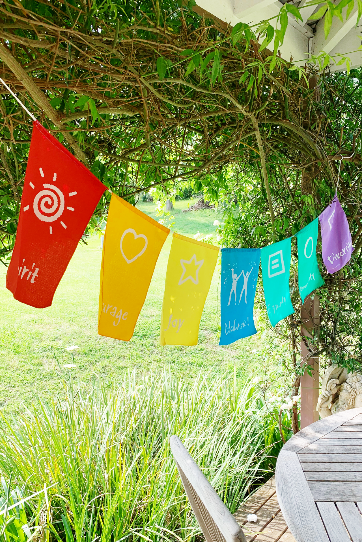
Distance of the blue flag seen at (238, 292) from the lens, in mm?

It's roughly 2009 mm from the lens.

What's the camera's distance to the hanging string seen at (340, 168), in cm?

The hanging string seen at (340, 168) sits about 263.7 cm away.

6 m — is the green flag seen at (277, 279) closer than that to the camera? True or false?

True

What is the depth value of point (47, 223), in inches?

It's about 52.6 in away.

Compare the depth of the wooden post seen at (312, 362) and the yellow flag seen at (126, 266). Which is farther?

The more distant is the wooden post.

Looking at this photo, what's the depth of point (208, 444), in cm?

Its depth is about 277.7 cm.

